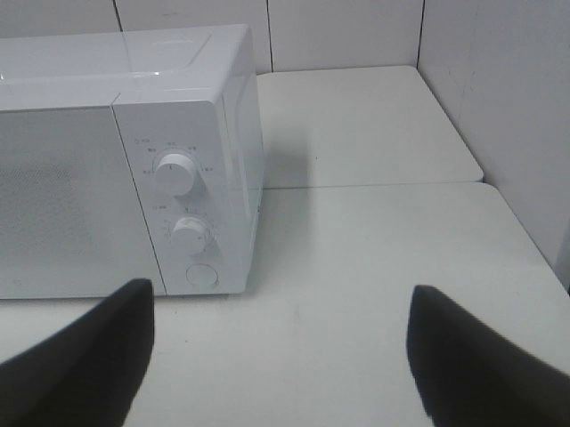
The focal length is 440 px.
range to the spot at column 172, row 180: 16.1 inches
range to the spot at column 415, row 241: 23.1 inches
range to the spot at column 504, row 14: 24.6 inches
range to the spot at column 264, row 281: 21.4 inches
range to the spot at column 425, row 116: 34.8 inches
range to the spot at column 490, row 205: 25.3 inches
